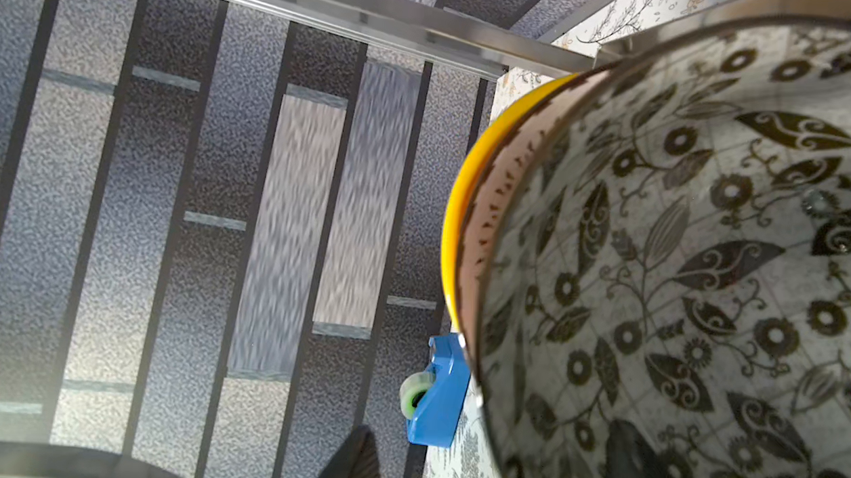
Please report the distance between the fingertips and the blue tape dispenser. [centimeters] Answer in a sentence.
The blue tape dispenser is 44.6 centimetres away.
